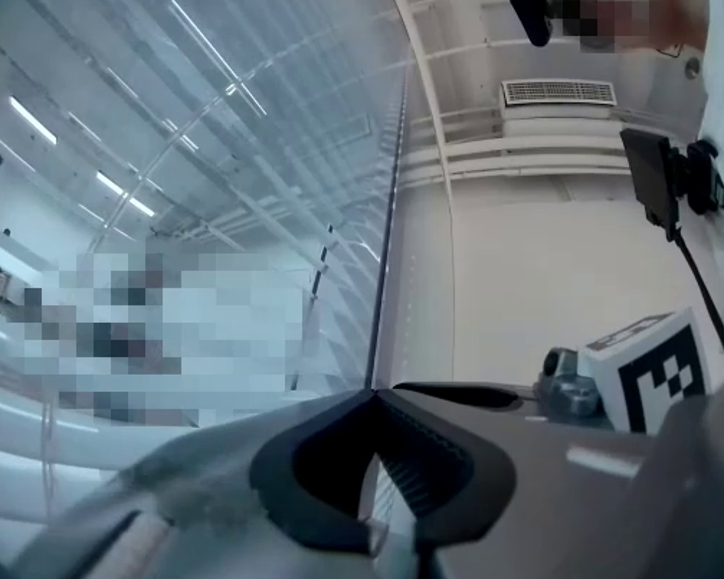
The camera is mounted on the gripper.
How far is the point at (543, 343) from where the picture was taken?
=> Around 1.17 metres.
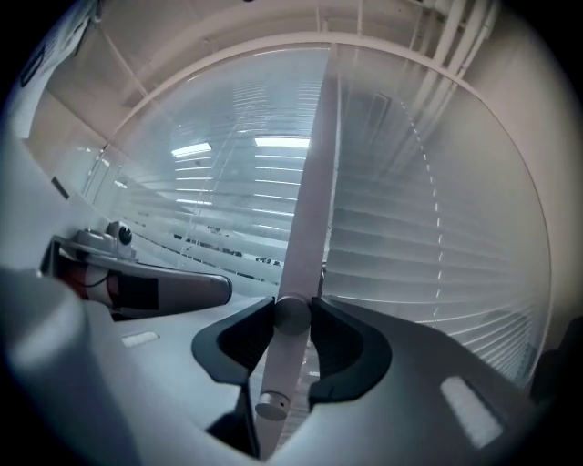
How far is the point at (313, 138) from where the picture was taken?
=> Around 0.15 metres.
